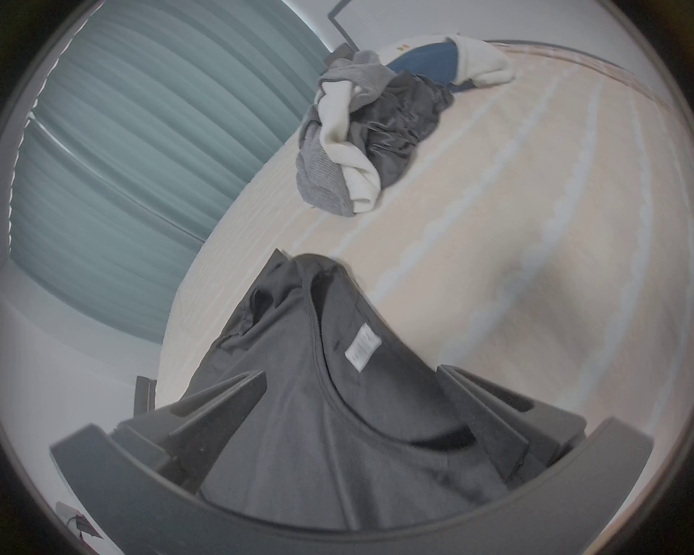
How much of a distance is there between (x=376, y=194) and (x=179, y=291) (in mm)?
1505

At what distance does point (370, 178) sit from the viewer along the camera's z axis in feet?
0.637

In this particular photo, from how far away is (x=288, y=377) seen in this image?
16.8 cm

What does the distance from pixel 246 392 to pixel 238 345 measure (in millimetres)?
206

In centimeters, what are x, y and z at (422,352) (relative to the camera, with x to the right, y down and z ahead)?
(5.2, 5.1, 11.8)

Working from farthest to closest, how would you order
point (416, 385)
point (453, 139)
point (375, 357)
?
point (453, 139)
point (375, 357)
point (416, 385)

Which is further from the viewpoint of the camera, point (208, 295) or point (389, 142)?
point (208, 295)

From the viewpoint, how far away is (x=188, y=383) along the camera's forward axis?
336 mm

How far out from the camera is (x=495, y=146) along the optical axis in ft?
0.466

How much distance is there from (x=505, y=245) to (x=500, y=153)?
4.56 inches

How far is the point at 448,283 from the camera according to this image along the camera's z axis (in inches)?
4.99

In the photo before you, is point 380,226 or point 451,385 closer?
point 451,385

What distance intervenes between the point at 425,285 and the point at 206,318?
0.492m

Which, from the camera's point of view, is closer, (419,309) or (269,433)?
(419,309)

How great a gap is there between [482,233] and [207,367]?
1.423 ft

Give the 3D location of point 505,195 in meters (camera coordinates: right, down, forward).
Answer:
(0.134, -0.070, 0.122)

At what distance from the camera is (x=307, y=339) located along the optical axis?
6.82 inches

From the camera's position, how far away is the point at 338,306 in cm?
16.7

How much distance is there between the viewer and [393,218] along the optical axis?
18.4cm

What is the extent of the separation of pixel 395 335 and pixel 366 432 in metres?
0.075

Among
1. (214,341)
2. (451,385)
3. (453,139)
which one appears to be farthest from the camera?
(214,341)

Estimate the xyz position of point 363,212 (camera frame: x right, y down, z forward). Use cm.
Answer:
(2.0, -7.7, 21.4)

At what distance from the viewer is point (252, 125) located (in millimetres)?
966
